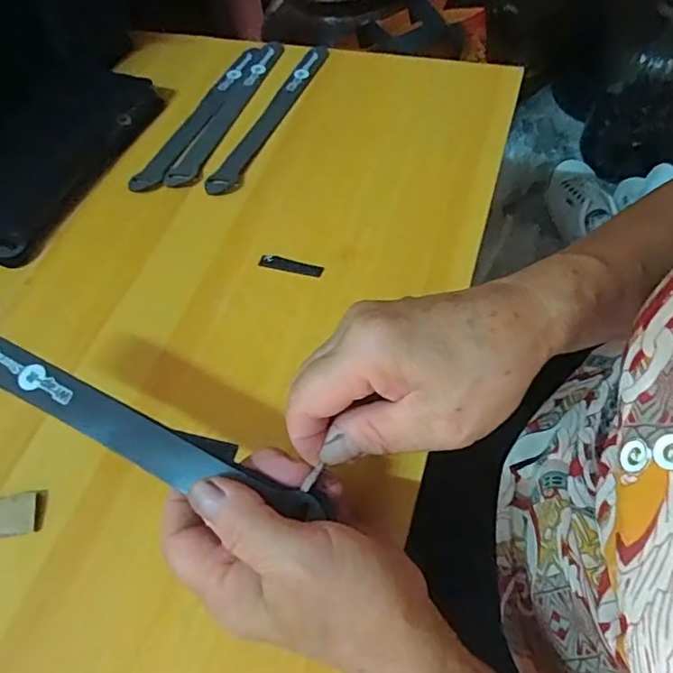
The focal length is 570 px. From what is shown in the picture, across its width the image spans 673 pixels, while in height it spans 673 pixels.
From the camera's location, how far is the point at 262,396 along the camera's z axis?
33.0 cm

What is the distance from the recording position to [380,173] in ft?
1.43

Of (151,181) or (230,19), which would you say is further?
(230,19)

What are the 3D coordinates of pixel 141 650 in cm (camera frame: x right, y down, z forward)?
(-9.0, 14.5, 26.3)

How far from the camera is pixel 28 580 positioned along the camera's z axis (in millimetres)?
285

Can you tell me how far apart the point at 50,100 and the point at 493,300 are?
0.41 m

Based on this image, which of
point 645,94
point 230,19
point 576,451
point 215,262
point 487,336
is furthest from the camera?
point 230,19

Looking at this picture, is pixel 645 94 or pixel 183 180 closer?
pixel 183 180

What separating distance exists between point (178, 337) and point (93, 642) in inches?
6.61

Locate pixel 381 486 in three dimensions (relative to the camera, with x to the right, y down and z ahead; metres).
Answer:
(0.022, 0.074, 0.281)

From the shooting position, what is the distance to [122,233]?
0.41 meters

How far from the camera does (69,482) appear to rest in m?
0.30

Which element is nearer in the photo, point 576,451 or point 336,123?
point 576,451

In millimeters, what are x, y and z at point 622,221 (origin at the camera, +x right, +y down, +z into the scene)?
(155, -62, 308)

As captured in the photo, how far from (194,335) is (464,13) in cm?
72.7

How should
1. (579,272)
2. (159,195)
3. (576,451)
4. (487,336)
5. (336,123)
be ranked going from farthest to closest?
(336,123)
(159,195)
(576,451)
(579,272)
(487,336)

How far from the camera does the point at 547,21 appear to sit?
102.4 centimetres

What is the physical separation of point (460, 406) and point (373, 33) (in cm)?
84.4

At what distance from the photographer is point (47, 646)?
27.0 centimetres

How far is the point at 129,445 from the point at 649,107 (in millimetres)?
986

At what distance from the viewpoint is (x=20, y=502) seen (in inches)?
11.91

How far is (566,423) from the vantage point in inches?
11.90

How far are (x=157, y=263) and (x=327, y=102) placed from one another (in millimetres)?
210
